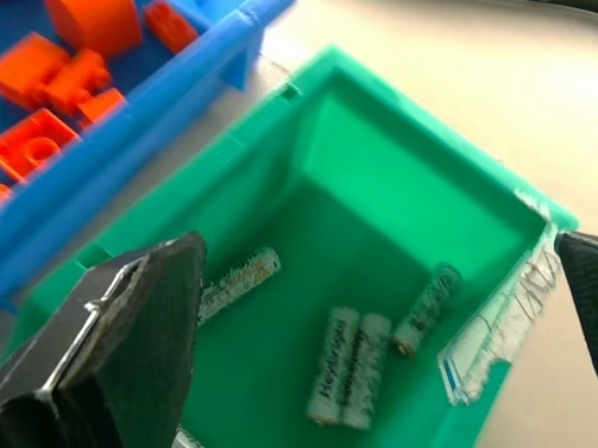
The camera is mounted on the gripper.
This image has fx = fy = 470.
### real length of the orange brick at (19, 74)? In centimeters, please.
3.3 cm

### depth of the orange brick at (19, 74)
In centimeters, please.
20.9 cm

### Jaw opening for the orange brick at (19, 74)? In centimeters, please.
2.3 cm

